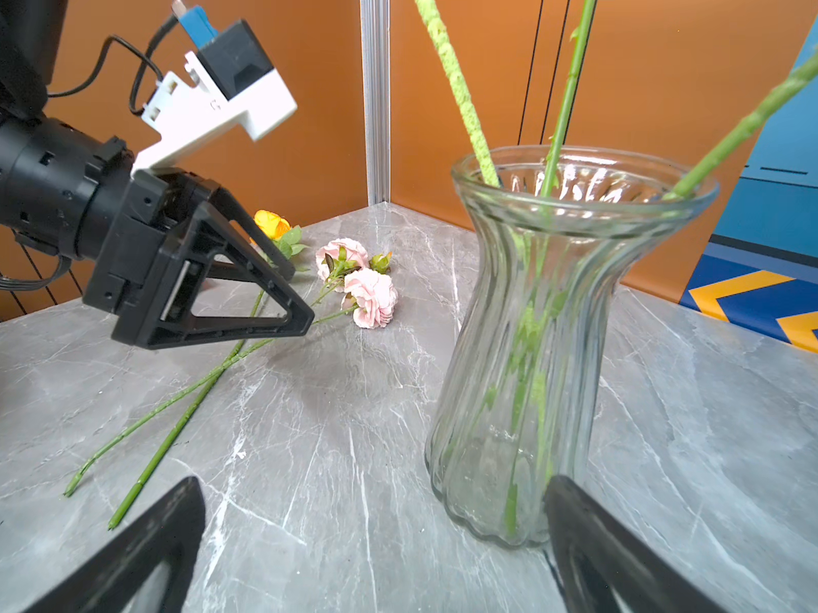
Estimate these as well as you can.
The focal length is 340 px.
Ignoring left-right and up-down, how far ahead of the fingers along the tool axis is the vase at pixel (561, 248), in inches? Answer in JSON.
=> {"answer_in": 2.3}
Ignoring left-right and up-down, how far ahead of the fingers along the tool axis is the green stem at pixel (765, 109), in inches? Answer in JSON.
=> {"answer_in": 2.0}
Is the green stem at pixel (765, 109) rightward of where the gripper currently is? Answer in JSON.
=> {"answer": true}
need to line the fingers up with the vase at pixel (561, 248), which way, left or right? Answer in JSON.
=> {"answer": "right"}
